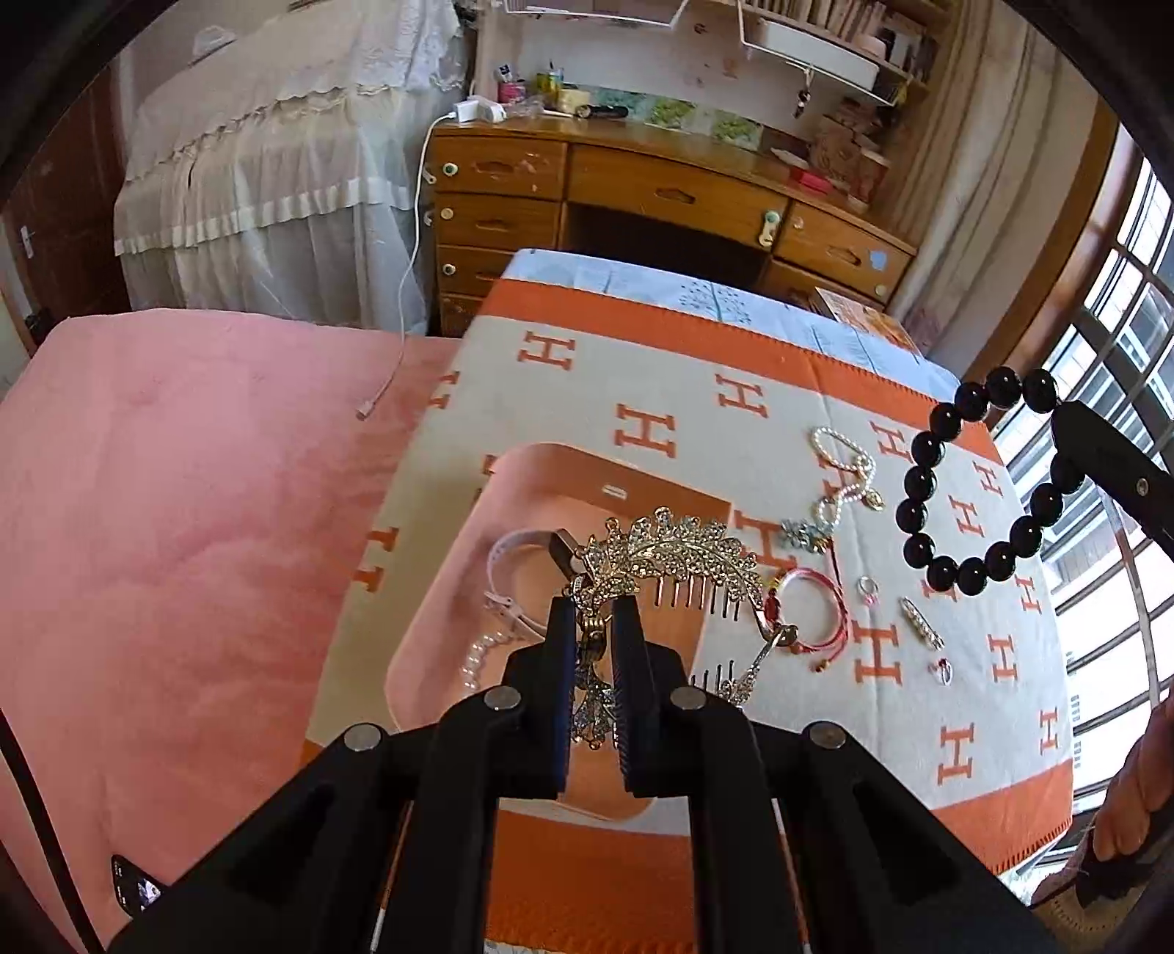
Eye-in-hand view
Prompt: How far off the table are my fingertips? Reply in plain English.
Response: The fingertips are 4.5 inches off the table.

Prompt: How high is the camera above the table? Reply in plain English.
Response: The lens's height over the table is 9.5 inches.

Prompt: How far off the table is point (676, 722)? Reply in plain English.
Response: Point (676, 722) is 6.3 inches above the table.

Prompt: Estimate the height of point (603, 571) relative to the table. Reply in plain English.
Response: Relative to the table, the height of point (603, 571) is 5.1 inches.

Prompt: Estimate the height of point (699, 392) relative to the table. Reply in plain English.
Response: Point (699, 392) is 0.0 inches above the table.

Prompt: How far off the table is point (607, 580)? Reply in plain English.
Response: Relative to the table, the height of point (607, 580) is 5.0 inches.

